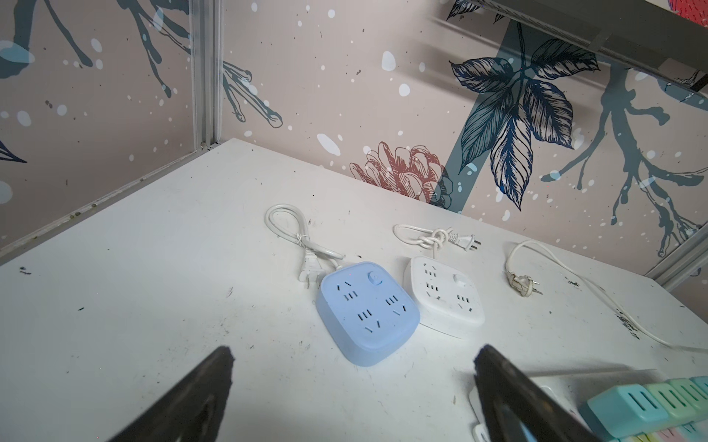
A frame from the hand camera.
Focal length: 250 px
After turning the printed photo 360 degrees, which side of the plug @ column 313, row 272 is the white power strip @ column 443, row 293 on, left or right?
Right.
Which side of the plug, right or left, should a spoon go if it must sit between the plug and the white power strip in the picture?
Right.
